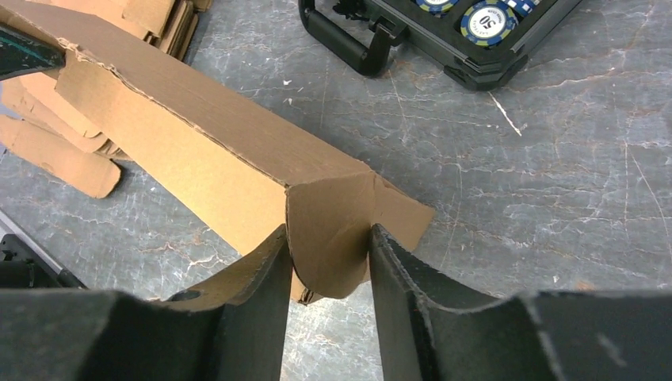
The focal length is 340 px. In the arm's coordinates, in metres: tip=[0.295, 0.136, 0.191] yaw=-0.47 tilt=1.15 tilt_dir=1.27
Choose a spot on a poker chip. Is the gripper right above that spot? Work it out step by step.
Poker chip: at (488, 24)
Where the gripper would land: (330, 230)
Offset right in the image ~ 0.086 m
Offset up in the image ~ 0.175 m
Image right, in the arm's axes = (cos(yaw), sin(yaw)) = (cos(-0.47), sin(-0.47)) = (0.892, -0.453)
Image up, in the arm's axes = (-sin(yaw), cos(yaw)) = (0.453, 0.892)
Move = offset right * image right + offset up * image up = 0.086 * (0.892, -0.453) + 0.175 * (0.453, 0.892) = (0.156, 0.117) m
New position = tip + move = (0.295, 0.136) + (0.156, 0.117) = (0.451, 0.253) m
Length of the move = sqrt(0.156**2 + 0.117**2) = 0.195 m
Lined up (within 0.02 m)? 0.195 >= 0.02, so no
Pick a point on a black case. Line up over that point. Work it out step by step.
Black case: at (479, 67)
Where the gripper would land: (330, 230)
Offset right in the image ~ 0.077 m
Offset up in the image ~ 0.136 m
Image right, in the arm's axes = (cos(yaw), sin(yaw)) = (cos(-0.47), sin(-0.47)) = (0.892, -0.453)
Image up, in the arm's axes = (-sin(yaw), cos(yaw)) = (0.453, 0.892)
Move = offset right * image right + offset up * image up = 0.077 * (0.892, -0.453) + 0.136 * (0.453, 0.892) = (0.130, 0.086) m
New position = tip + move = (0.295, 0.136) + (0.130, 0.086) = (0.425, 0.222) m
Length of the move = sqrt(0.130**2 + 0.086**2) = 0.156 m
Lined up before moving (within 0.02 m)? 0.156 >= 0.02, so no
